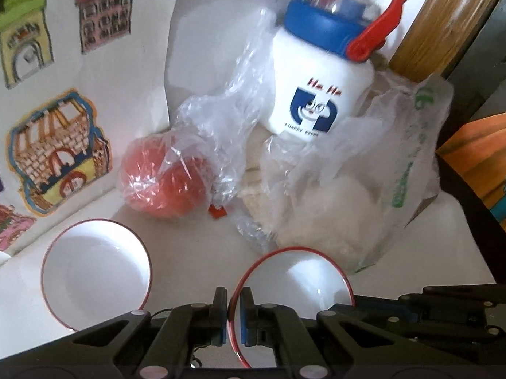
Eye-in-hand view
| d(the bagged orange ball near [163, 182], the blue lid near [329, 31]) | 174 mm |
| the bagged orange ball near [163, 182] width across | 70 mm |
